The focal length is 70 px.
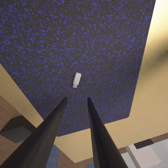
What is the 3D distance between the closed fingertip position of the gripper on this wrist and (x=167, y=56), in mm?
317

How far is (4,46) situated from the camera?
0.471ft

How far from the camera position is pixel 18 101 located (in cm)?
20.7

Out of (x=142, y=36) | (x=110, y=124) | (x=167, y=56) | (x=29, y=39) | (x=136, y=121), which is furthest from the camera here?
(x=136, y=121)

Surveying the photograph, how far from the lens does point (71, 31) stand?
0.150 meters

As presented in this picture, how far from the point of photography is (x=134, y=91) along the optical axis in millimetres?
267

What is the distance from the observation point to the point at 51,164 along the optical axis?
3.780 ft

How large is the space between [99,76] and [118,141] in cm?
52.3

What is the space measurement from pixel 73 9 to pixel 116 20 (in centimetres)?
9.5

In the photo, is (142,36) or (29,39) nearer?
(29,39)

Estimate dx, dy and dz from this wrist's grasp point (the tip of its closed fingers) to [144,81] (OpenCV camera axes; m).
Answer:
(0.240, -0.040, 0.116)

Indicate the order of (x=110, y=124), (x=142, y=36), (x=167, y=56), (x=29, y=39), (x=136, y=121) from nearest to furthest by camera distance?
(x=29, y=39), (x=142, y=36), (x=167, y=56), (x=110, y=124), (x=136, y=121)

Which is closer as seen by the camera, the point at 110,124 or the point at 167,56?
the point at 167,56

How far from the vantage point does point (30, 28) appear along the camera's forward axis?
0.137 m

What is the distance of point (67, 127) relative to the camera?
0.999ft

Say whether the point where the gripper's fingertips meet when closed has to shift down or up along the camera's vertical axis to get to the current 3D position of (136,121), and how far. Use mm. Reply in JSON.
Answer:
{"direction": "down", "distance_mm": 180}

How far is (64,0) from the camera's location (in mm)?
127

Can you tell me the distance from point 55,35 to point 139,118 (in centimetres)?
52.0

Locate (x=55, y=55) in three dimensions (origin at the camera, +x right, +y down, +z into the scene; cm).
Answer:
(-7.1, -6.9, 16.6)

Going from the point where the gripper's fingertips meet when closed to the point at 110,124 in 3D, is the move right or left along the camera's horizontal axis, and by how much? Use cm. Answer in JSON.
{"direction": "right", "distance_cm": 15.1}

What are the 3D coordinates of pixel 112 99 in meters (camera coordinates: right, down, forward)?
(0.114, 0.060, 0.268)

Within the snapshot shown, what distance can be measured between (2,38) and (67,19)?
13.7 centimetres

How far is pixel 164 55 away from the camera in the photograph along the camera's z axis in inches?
8.50

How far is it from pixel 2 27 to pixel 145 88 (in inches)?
17.48

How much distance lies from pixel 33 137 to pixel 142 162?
2.718 m

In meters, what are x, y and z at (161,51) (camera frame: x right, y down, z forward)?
(0.238, -0.100, 0.208)

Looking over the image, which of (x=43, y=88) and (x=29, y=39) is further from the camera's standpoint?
(x=43, y=88)
